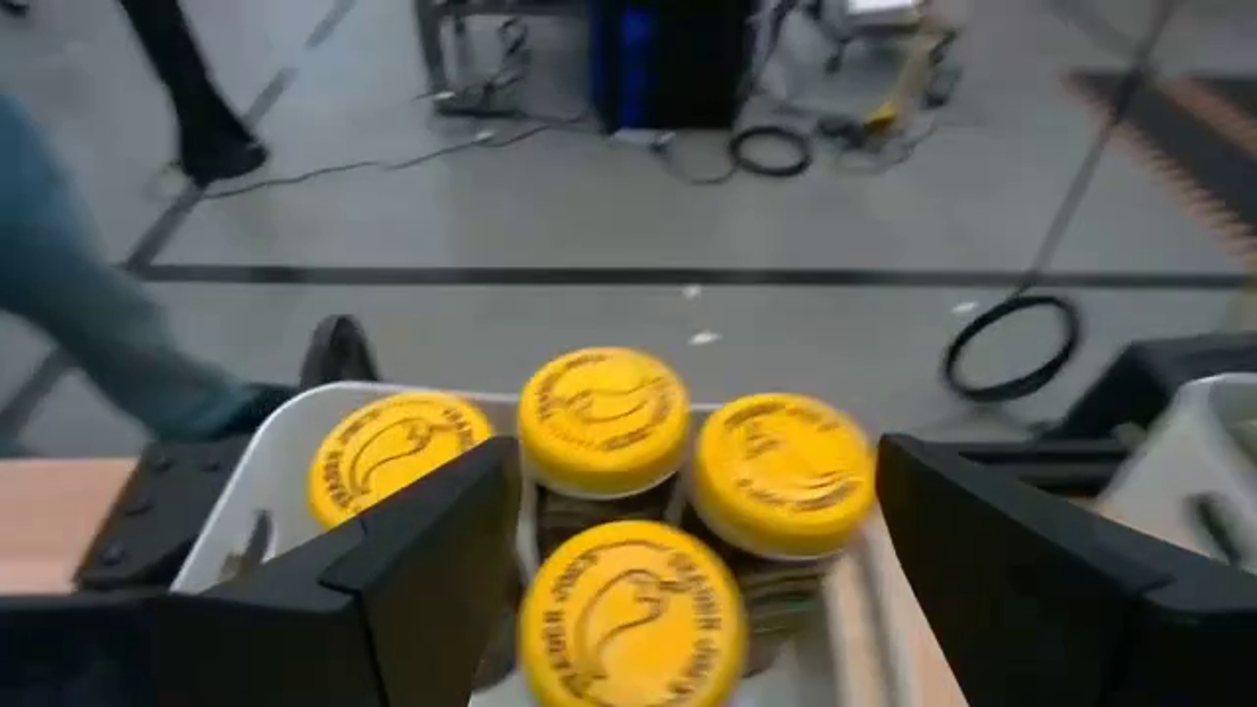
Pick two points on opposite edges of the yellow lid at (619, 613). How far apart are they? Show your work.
True size ~ 4.9 cm
Edges: (521, 613), (743, 613)
Size in pixels = 743 - 521 = 222 px
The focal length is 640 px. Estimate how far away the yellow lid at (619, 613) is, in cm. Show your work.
Distance from the camera = focal length * true size / size in pixels = 640 * 4.9 / 222 = 14.1 cm
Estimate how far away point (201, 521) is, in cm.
24.5
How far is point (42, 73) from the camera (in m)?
2.253
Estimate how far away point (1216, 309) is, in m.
1.716
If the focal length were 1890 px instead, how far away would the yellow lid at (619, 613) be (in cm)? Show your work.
Distance from the camera = focal length * true size / size in pixels = 1890 * 4.9 / 222 = 41.7 cm
